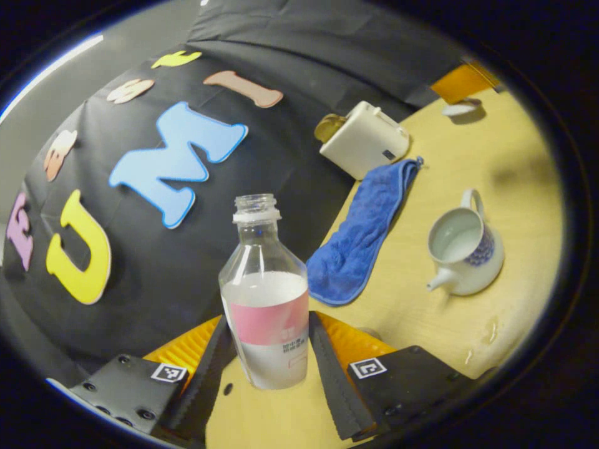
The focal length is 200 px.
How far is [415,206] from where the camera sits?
337 millimetres

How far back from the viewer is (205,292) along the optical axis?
446 millimetres

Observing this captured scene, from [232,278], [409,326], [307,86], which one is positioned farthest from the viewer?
[307,86]

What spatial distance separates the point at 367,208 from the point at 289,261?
14.19 inches

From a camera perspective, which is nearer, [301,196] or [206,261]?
[206,261]

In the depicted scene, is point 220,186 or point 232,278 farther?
point 220,186

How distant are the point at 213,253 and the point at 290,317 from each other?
416mm

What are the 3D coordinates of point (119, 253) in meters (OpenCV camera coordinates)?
(-0.484, 0.092, 0.374)

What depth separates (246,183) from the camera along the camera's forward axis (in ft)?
1.663

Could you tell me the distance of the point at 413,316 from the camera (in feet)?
0.663

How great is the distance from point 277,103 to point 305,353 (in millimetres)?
738

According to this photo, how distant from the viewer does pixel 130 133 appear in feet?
1.327

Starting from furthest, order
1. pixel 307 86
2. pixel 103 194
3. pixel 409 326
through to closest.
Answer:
pixel 307 86 → pixel 103 194 → pixel 409 326

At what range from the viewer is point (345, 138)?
1.459 feet

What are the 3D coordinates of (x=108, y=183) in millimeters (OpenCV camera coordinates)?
(-557, -149, 375)

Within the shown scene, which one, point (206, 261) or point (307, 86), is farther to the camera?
point (307, 86)

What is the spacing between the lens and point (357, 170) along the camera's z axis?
548 millimetres

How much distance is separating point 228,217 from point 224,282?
403 mm

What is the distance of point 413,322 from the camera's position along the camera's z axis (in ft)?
0.639

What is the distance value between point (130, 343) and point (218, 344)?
2.062 feet

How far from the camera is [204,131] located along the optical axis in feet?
1.583

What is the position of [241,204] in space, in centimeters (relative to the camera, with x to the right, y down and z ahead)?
(-3.4, -1.4, 11.5)

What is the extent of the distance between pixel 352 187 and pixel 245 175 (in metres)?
0.331
